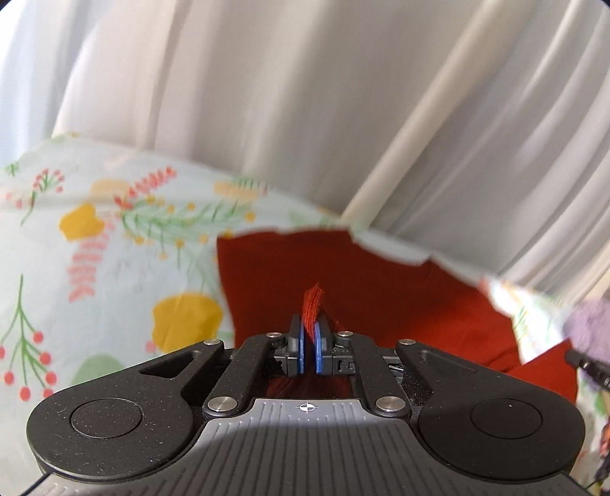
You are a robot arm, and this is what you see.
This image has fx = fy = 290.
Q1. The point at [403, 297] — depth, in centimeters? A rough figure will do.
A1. From the viewpoint of this photo, the point at [403, 297] is 35cm away.

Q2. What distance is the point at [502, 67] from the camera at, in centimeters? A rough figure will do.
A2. The depth of the point at [502, 67] is 31cm.

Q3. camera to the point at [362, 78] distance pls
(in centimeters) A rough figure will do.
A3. The range from the camera to the point at [362, 78] is 36cm.

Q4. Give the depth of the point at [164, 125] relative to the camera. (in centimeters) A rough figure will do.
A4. The point at [164, 125] is at a depth of 40cm.

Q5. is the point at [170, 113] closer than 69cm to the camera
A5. Yes

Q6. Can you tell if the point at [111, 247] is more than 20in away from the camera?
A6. No

